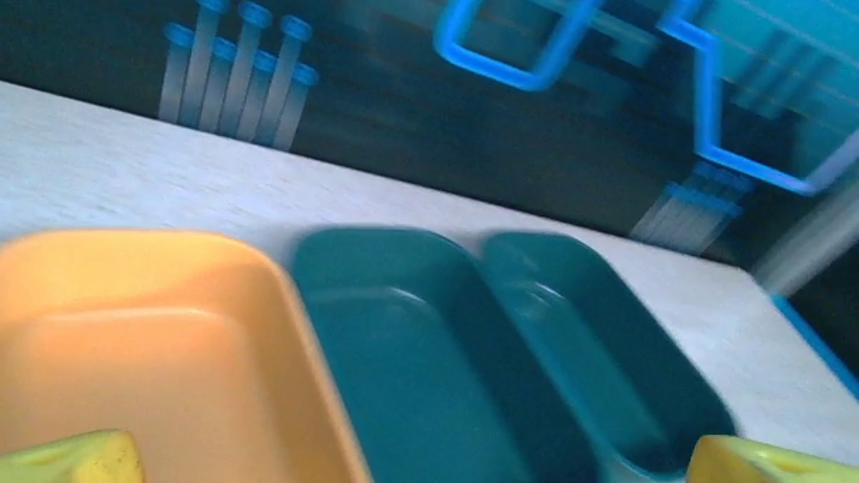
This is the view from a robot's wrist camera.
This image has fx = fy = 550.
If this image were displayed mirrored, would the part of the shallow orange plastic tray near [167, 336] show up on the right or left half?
right
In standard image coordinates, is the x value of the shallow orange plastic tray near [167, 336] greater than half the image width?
no
